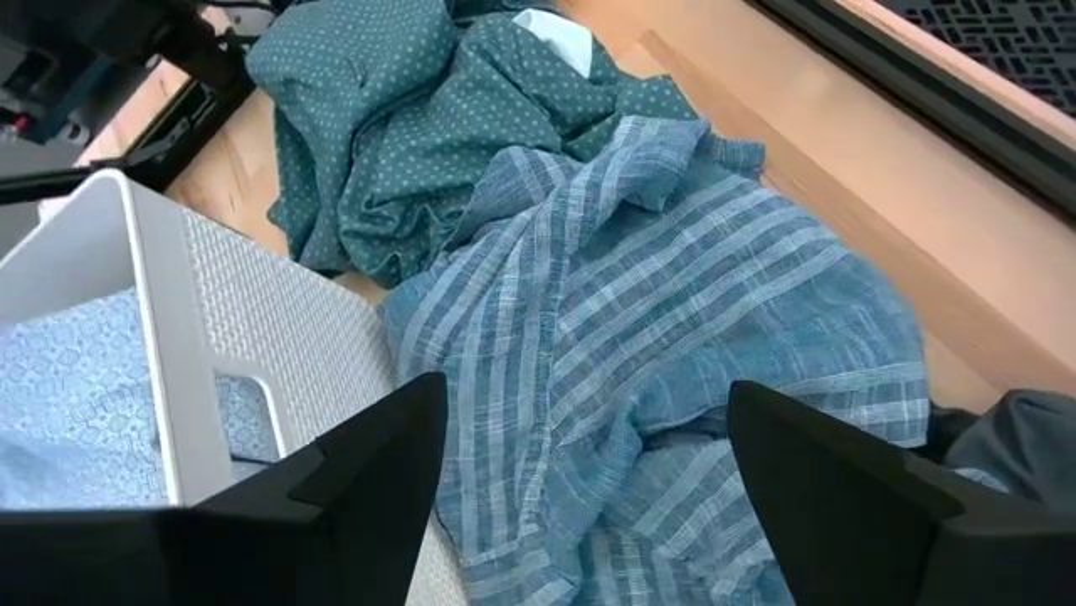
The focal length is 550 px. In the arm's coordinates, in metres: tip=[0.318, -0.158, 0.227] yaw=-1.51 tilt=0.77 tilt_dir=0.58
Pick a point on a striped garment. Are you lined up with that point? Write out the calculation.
Striped garment: pixel (636, 283)
Going straight down, the gripper lands at: (734, 446)
Gap right in the picture ≈ -0.035 m
Gap up in the picture ≈ 0.082 m
Picture right, in the arm's axes = (cos(yaw), sin(yaw)) = (cos(-1.51), sin(-1.51)) = (0.061, -0.998)
Picture up, in the arm's axes = (-sin(yaw), cos(yaw)) = (0.998, 0.061)
Move = gap right × picture right + gap up × picture up = -0.035 × (0.061, -0.998) + 0.082 × (0.998, 0.061) = (0.080, 0.040) m
Target = tip + move = (0.318, -0.158) + (0.080, 0.040) = (0.398, -0.118) m
Distance to move = √(0.080² + 0.040²) = 0.089 m
Lined up (within 0.02 m)? 0.089 ≥ 0.02, so no
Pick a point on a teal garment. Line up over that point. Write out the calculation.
Teal garment: pixel (409, 95)
Going straight down, the gripper lands at: (734, 446)
Gap right in the picture ≈ -0.176 m
Gap up in the picture ≈ 0.227 m
Picture right, in the arm's axes = (cos(yaw), sin(yaw)) = (cos(-1.51), sin(-1.51)) = (0.061, -0.998)
Picture up, in the arm's axes = (-sin(yaw), cos(yaw)) = (0.998, 0.061)
Move = gap right × picture right + gap up × picture up = -0.176 × (0.061, -0.998) + 0.227 × (0.998, 0.061) = (0.216, 0.189) m
Target = tip + move = (0.318, -0.158) + (0.216, 0.189) = (0.534, 0.031) m
Distance to move = √(0.216² + 0.189²) = 0.287 m
Lined up already (within 0.02 m)? 0.287 ≥ 0.02, so no
